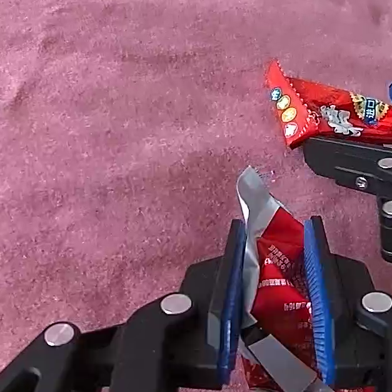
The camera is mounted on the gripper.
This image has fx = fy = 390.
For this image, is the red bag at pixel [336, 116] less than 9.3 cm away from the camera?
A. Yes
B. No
B
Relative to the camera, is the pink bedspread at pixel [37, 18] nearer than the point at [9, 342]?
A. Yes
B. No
B
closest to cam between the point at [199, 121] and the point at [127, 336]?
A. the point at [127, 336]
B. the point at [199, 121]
A
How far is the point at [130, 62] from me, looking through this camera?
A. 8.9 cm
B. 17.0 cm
B
